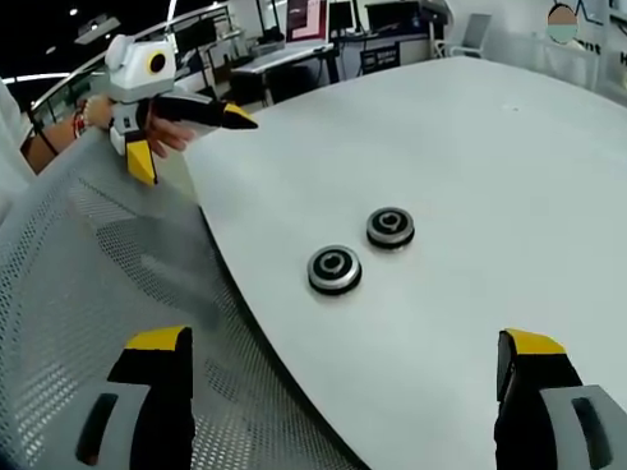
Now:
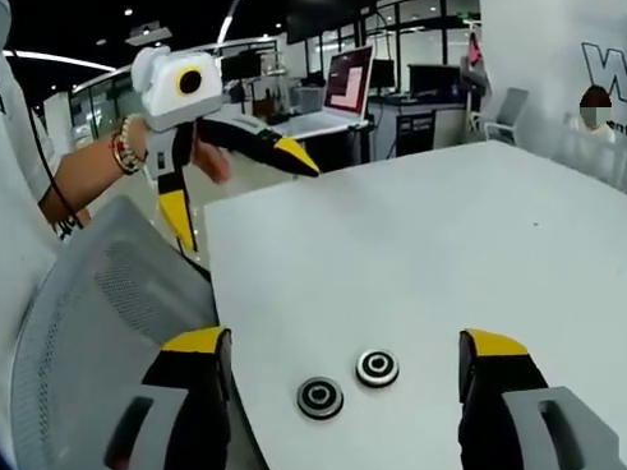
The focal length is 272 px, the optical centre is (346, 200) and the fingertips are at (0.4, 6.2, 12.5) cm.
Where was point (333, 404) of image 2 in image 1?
[349, 272]
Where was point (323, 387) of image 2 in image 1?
[336, 254]
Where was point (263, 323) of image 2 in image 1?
[256, 221]
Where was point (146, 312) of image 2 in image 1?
[126, 248]
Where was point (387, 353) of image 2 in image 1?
[397, 210]
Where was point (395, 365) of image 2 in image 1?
[409, 222]
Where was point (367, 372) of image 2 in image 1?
[379, 230]
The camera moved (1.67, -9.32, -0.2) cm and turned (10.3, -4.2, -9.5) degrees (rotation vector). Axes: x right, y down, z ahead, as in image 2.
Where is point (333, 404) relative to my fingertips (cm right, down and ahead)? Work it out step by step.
Match in image 1: (349, 272)
Lens distortion: too large to triangulate
Depth ≈ 19.4 cm
Right of the camera ≈ -1.1 cm
Down from the camera ≈ 18.4 cm
Offset = (right, down, depth) - fingertips = (-1.1, 18.4, 19.4) - (0.4, 6.2, 12.5) = (-1.5, 12.2, 6.9) cm
Between the fingers? no
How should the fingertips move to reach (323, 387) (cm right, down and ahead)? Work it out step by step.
Match in image 1: (336, 254)
Lens distortion: too large to triangulate
Depth ≈ 20.9 cm
Right of the camera ≈ -2.1 cm
Down from the camera ≈ 17.4 cm
Offset = (right, down, depth) - fingertips = (-2.1, 17.4, 20.9) - (0.4, 6.2, 12.5) = (-2.5, 11.2, 8.4) cm
Between the fingers? no
